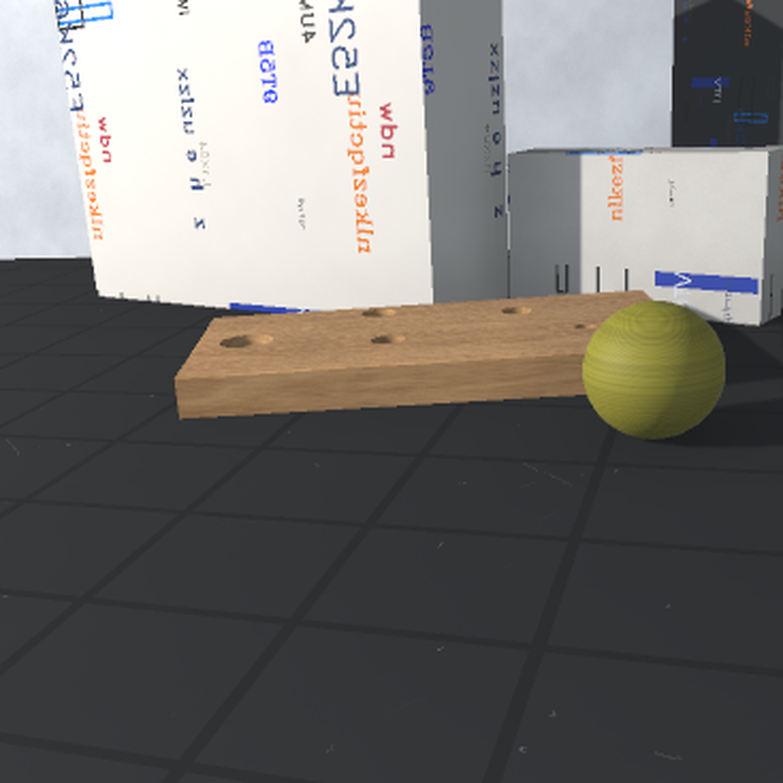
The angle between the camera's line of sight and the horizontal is 16 deg.
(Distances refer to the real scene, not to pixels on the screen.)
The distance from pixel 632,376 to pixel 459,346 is 9.6 cm.
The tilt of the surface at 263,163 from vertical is 0 deg.
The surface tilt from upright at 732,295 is 0 deg.
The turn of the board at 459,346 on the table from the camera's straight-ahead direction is 89 deg.
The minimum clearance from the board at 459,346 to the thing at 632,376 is 2.6 cm.
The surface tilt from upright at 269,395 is 0 deg.
